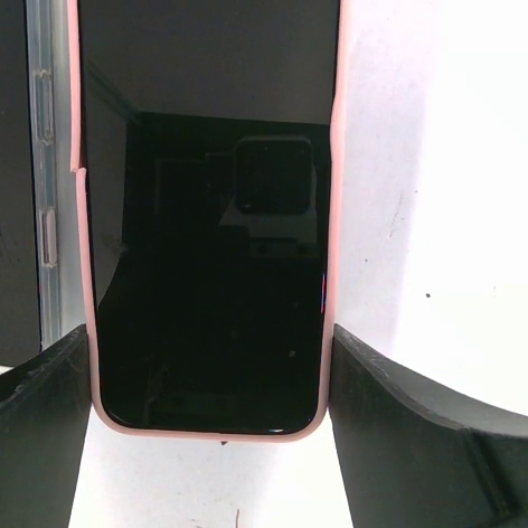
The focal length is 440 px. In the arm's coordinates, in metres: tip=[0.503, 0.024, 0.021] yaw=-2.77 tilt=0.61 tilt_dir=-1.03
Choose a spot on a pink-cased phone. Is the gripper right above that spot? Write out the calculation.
Pink-cased phone: at (74, 47)
Spot straight below the gripper: (213, 323)
Error right in the image ~ -0.033 m
Error up in the image ~ 0.084 m
Image right, in the arm's axes = (cos(yaw), sin(yaw)) = (cos(-2.77), sin(-2.77)) = (-0.932, -0.363)
Image up, in the arm's axes = (-sin(yaw), cos(yaw)) = (0.363, -0.932)
Move = error right * image right + error up * image up = -0.033 * (-0.932, -0.363) + 0.084 * (0.363, -0.932) = (0.061, -0.066) m
Target = tip + move = (0.503, 0.024) + (0.061, -0.066) = (0.564, -0.042) m
Length of the move = sqrt(0.061**2 + (-0.066)**2) = 0.090 m
Lined up (within 0.02 m)? 0.090 >= 0.02, so no
